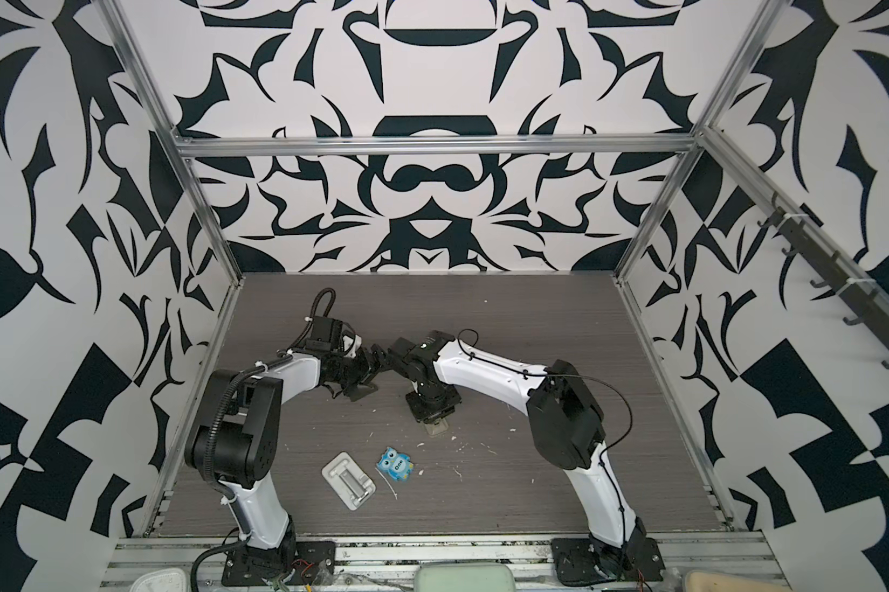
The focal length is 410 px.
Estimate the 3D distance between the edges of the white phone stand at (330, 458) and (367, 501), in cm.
12.0
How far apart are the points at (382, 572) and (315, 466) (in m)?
0.24
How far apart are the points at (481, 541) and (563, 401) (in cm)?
36.9
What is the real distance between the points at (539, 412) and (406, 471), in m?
0.41
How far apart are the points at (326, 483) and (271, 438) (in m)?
0.36
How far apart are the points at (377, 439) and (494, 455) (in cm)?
26.0
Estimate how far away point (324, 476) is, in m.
0.85
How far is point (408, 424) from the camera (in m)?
0.93
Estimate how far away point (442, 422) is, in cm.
91.3
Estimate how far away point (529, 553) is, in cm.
76.7
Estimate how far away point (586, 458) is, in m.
0.55
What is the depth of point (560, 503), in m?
0.82
